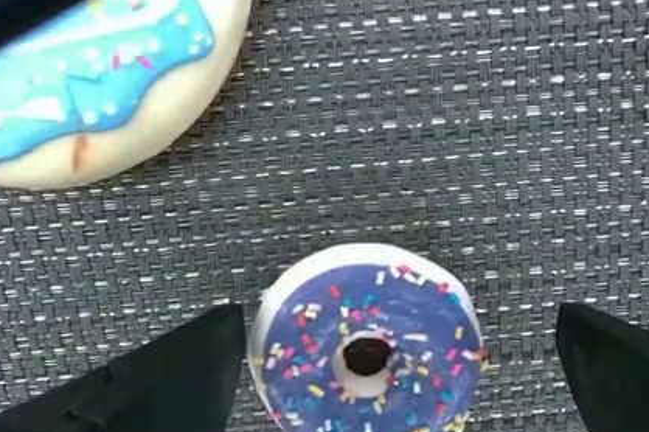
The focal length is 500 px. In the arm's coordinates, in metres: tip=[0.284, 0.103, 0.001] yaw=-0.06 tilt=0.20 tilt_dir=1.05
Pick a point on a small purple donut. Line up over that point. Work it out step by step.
Small purple donut: pixel (367, 355)
Spot straight below the gripper: (406, 329)
Gap right in the image ≈ -0.009 m
Gap up in the image ≈ -0.004 m
Image right, in the arm's axes = (cos(yaw), sin(yaw)) = (cos(-0.06), sin(-0.06)) = (0.998, -0.060)
Image up, in the arm's axes = (-sin(yaw), cos(yaw)) = (0.060, 0.998)
Move = gap right × image right + gap up × image up = -0.009 × (0.998, -0.060) + (-0.004) × (0.060, 0.998) = (-0.009, -0.003) m
Target = tip + move = (0.284, 0.103) + (-0.009, -0.003) = (0.275, 0.100) m
Distance to move = √((-0.009)² + (-0.003)²) = 0.009 m
Lined up to begin with (within 0.02 m)? 0.009 < 0.02, so yes
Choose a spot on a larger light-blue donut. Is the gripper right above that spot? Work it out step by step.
Larger light-blue donut: pixel (92, 64)
Spot straight below the gripper: (406, 329)
Gap right in the image ≈ -0.052 m
Gap up in the image ≈ 0.051 m
Image right, in the arm's axes = (cos(yaw), sin(yaw)) = (cos(-0.06), sin(-0.06)) = (0.998, -0.060)
Image up, in the arm's axes = (-sin(yaw), cos(yaw)) = (0.060, 0.998)
Move = gap right × image right + gap up × image up = -0.052 × (0.998, -0.060) + 0.051 × (0.060, 0.998) = (-0.049, 0.054) m
Target = tip + move = (0.284, 0.103) + (-0.049, 0.054) = (0.235, 0.157) m
Distance to move = √((-0.049)² + 0.054²) = 0.073 m
Lined up (within 0.02 m)? 0.073 ≥ 0.02, so no
